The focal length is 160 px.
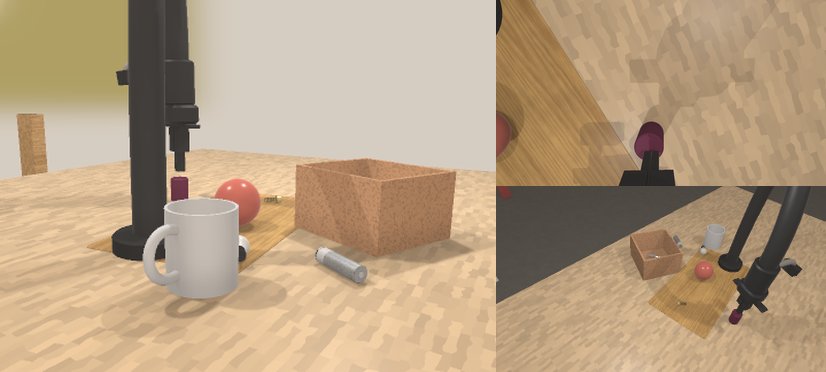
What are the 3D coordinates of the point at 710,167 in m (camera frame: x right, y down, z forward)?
(0.065, 0.097, 0.210)

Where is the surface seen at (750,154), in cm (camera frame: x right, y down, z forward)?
(11.4, 7.9, 20.7)

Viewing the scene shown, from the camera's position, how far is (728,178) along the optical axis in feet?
0.70

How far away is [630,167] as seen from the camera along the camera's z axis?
0.21 m

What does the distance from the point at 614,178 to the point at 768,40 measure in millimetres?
256

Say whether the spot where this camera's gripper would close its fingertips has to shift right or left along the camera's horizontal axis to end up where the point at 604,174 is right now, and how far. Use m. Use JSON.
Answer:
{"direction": "left", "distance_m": 0.066}

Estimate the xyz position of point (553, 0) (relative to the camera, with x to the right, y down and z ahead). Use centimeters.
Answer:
(-12.3, -10.5, 18.5)

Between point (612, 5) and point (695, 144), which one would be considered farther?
point (695, 144)

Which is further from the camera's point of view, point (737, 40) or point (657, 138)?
point (737, 40)

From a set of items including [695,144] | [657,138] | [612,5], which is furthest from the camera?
[695,144]

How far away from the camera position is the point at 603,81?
197 mm

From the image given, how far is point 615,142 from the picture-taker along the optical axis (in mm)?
207

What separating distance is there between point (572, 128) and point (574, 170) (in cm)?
5.7

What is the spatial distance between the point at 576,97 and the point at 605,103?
0.117ft

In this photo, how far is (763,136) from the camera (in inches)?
8.02

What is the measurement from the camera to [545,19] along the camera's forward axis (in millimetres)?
188

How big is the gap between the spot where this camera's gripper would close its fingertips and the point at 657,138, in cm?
1.8

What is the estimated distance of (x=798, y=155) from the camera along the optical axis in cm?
20.7

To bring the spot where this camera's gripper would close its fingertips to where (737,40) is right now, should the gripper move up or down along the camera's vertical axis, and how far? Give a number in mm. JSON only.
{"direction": "up", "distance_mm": 123}

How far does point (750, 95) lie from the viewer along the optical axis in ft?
0.65

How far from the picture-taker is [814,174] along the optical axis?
210 mm

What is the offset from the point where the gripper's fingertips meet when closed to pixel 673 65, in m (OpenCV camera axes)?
(0.024, -0.095, 0.038)

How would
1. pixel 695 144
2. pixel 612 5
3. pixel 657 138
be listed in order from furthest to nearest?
pixel 695 144 > pixel 612 5 > pixel 657 138

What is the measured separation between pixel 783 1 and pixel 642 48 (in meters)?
0.17

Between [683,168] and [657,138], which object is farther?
[683,168]

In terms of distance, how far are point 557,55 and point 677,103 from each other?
15.3 centimetres

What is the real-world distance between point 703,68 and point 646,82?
70 mm
